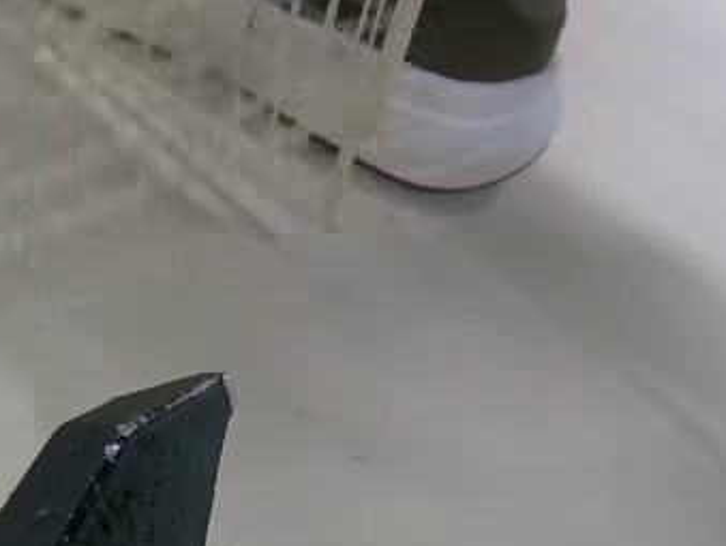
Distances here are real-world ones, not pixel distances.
Query: Determine the distance from point <407, 95> to point <63, 270>. Roughly is fine.
Result: 13 cm.
Query: Determine the distance from point <118, 431> to point <572, 266>. Roughly is fine.
Result: 23 cm.
Query: Determine the distance from point <61, 253> to point <123, 459>. Roughly is fine.
Result: 16 cm.
Query: Please report the distance between the lens and point <572, 266>. Roughly is fine.
Result: 29 cm.
Query: Are the camera and point <63, 270> separated by more than 10 cm? Answer yes or no.
Result: Yes.
Query: Camera-to-point <418, 155> range? Roughly is fine.
Result: 29 cm.
Query: Where along the depth axis is point <123, 459>, counting from the camera? Roughly is fine.
Result: 7 cm.
Query: Please report the distance between the lens and point <61, 253>. Roughly is fine.
Result: 22 cm.
